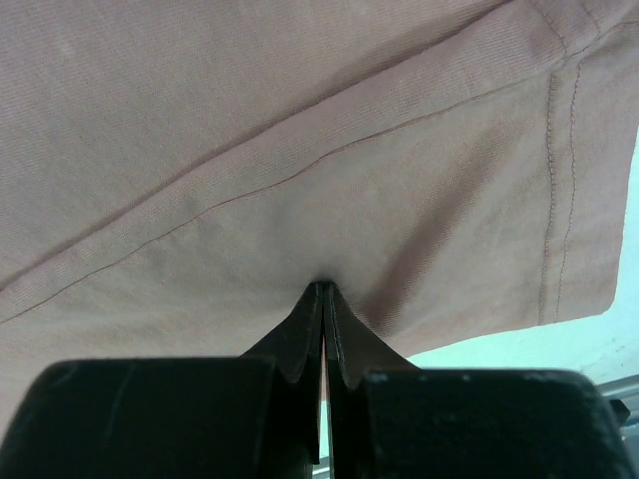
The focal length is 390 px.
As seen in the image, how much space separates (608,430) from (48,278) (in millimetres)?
143

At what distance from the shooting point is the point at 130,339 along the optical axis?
146 mm

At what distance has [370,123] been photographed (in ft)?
0.34

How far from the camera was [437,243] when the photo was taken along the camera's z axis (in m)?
0.14

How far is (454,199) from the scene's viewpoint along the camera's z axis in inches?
5.01

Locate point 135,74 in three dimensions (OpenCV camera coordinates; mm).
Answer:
(-45, -40, 92)

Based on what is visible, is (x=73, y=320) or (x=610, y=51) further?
(x=73, y=320)

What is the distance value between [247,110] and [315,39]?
2.4cm

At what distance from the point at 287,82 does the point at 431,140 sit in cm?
4.4

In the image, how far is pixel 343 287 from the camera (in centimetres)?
14.6

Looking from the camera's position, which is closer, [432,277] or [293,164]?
[293,164]

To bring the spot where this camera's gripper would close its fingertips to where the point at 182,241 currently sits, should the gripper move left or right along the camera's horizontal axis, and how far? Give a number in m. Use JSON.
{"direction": "left", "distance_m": 0.044}

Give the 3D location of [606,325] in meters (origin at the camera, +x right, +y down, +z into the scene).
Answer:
(0.149, 0.043, 0.206)

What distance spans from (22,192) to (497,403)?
0.405 feet

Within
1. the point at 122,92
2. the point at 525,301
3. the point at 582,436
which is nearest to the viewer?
the point at 582,436

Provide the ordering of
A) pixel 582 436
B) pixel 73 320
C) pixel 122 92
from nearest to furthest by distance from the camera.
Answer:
pixel 582 436 < pixel 122 92 < pixel 73 320

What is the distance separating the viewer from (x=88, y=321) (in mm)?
136

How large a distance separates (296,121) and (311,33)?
2.1 centimetres

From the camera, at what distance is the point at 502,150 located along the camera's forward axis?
0.12m

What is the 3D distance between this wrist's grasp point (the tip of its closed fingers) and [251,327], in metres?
0.03

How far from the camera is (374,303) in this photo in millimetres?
153

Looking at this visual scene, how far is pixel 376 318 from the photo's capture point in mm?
157

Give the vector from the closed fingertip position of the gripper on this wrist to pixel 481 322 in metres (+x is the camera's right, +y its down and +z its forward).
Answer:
(0.069, 0.016, 0.023)

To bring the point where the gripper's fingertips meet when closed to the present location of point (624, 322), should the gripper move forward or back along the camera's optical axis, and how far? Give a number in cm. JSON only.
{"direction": "forward", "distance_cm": 5.8}

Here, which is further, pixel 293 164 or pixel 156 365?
pixel 293 164

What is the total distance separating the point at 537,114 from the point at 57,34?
0.404 feet

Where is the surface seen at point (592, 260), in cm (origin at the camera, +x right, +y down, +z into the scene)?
(10.5, 0.6, 15.5)
